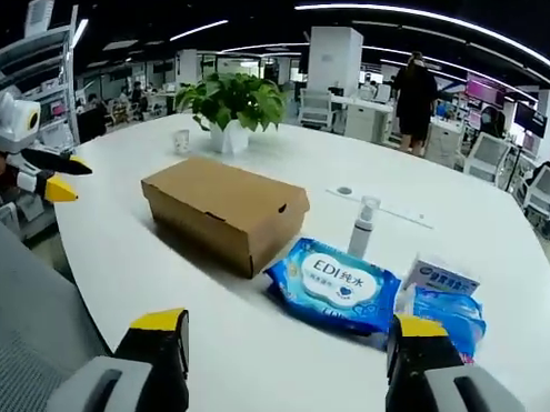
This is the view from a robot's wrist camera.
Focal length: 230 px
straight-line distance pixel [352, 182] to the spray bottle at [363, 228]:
356 millimeters
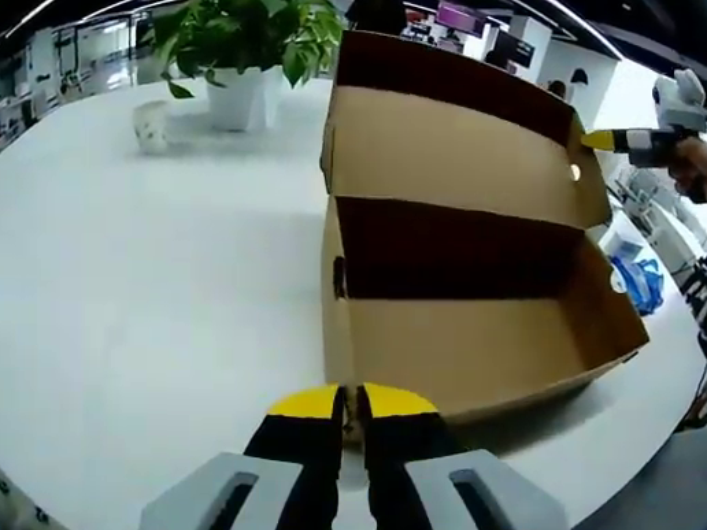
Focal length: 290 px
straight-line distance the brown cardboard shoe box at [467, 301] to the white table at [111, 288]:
346 millimeters
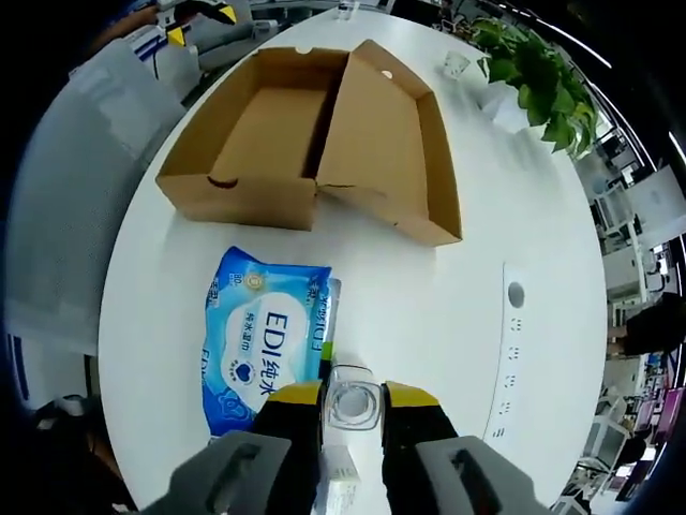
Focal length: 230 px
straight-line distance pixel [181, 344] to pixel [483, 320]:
363 millimeters
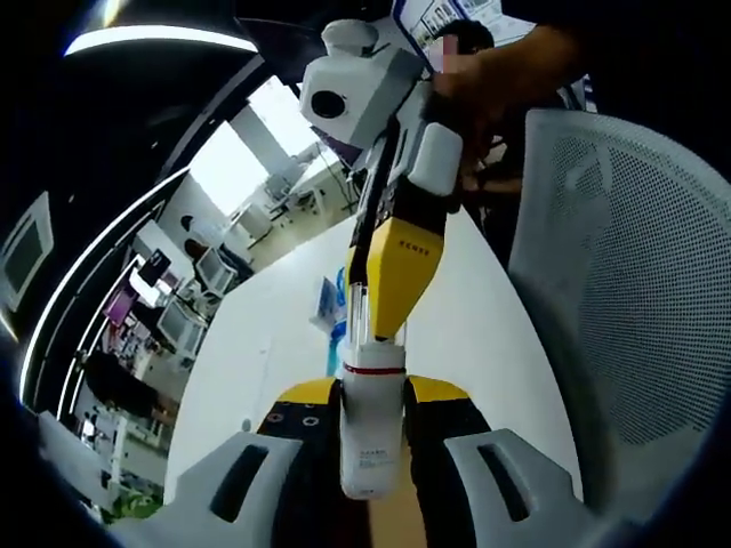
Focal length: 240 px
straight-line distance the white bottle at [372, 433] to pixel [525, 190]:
332 millimeters
